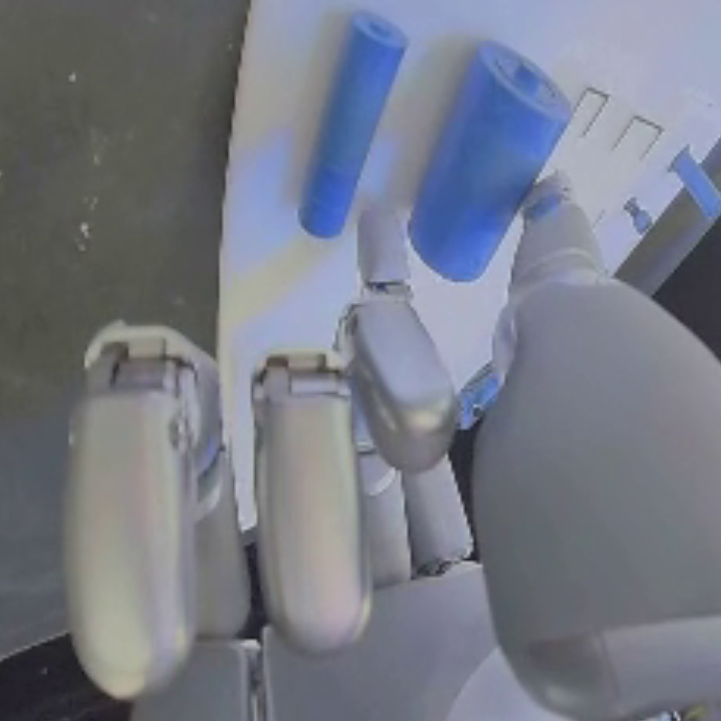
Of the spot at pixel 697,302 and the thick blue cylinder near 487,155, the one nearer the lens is the thick blue cylinder near 487,155.
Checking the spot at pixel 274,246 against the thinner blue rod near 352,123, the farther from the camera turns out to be the spot at pixel 274,246.
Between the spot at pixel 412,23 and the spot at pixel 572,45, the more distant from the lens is the spot at pixel 572,45.
